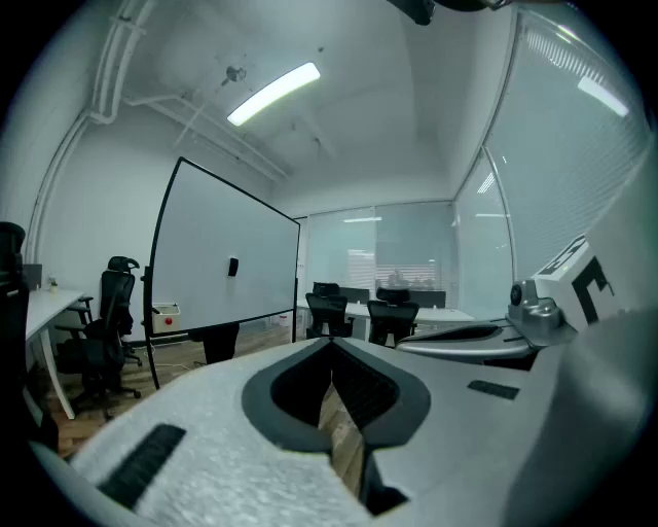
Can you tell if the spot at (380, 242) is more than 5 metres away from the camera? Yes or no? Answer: no
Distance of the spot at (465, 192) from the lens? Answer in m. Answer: about 1.449 metres
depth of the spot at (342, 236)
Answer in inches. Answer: about 97.2 inches
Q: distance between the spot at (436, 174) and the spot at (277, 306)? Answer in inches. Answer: about 111.0 inches
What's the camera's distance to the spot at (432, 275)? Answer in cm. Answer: about 188.0 centimetres
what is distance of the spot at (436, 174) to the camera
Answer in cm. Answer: about 195.1 centimetres
